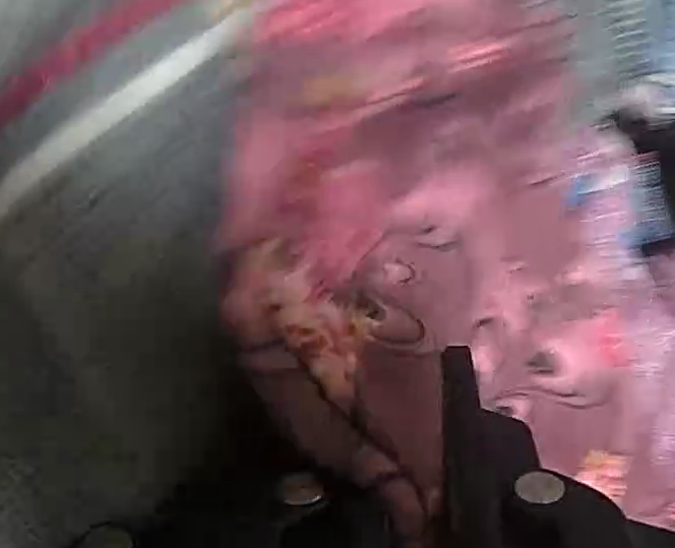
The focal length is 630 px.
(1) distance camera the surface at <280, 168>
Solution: 10 centimetres.
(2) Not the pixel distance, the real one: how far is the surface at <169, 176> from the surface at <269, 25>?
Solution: 3 centimetres.
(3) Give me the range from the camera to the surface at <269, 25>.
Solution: 9 centimetres.
